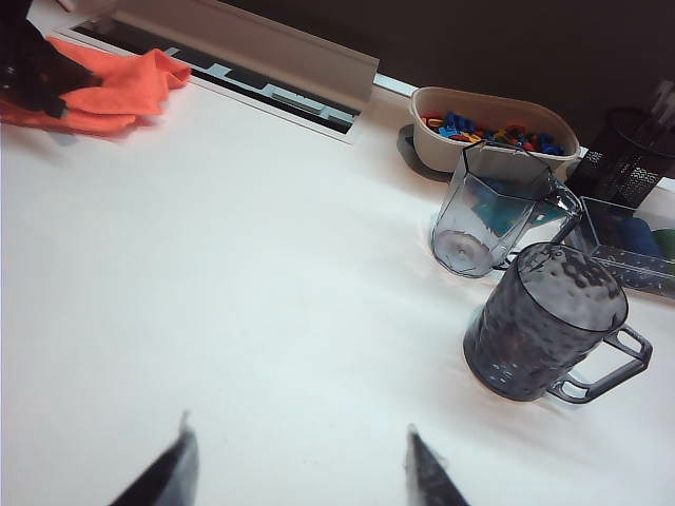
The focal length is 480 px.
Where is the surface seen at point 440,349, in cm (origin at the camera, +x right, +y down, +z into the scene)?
(7.7, 7.8, 38.2)

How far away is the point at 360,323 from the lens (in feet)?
1.260

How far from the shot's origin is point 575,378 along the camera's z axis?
1.273ft

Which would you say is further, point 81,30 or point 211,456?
point 81,30

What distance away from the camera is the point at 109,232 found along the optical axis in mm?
395

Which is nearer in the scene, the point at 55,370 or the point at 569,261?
the point at 55,370

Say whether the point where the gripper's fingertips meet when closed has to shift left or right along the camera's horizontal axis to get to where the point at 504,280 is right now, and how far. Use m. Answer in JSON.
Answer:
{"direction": "right", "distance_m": 0.122}

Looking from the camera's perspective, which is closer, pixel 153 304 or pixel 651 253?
pixel 153 304

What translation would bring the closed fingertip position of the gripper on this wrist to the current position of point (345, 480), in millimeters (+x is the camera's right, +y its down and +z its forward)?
(10, 105, 204)

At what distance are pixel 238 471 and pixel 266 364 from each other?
0.243ft

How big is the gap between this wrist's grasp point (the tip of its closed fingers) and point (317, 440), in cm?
23.4

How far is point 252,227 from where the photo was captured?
1.417ft

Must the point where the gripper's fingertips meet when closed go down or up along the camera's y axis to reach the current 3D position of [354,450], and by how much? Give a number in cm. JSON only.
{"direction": "down", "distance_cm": 9.3}

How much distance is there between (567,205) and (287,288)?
0.234 metres

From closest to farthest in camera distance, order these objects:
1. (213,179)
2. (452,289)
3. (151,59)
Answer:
(452,289) < (213,179) < (151,59)

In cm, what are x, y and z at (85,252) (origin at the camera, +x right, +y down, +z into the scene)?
(-20.2, 0.1, 37.7)

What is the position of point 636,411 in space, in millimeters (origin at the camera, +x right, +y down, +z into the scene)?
(231, 126, 379)

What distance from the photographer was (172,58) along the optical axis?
607mm

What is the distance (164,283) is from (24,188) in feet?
0.518

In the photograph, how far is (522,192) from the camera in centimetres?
41.4

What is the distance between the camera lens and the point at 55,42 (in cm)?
55.6

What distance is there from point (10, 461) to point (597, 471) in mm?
375

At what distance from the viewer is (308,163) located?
20.17 inches

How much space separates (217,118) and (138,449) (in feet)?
1.195

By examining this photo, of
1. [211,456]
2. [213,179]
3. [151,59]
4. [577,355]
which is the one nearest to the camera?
[211,456]

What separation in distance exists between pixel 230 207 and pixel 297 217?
0.206ft

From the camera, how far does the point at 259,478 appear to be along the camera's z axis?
291 millimetres
